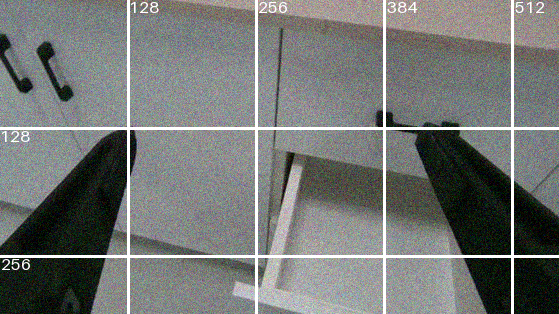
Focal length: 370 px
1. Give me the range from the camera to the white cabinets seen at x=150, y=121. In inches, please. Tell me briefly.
About 23 inches from the camera.
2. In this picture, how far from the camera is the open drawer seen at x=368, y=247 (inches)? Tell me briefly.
Roughly 26 inches.
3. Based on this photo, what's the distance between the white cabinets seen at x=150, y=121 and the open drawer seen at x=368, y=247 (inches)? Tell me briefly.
About 17 inches apart.
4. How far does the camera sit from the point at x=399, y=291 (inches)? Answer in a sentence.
The point at x=399, y=291 sits about 25 inches away.
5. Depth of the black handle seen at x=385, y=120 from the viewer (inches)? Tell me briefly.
19 inches or so.
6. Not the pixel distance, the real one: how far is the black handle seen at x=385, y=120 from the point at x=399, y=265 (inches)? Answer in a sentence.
The distance is about 12 inches.
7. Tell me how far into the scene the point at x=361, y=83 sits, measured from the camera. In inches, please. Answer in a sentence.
The depth is 18 inches.
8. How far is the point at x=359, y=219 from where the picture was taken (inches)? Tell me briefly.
28 inches from the camera.
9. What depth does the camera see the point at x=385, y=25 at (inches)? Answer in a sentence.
The depth is 16 inches.
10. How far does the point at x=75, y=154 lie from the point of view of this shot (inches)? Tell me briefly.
About 27 inches from the camera.
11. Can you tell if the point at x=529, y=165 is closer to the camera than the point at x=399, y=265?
yes
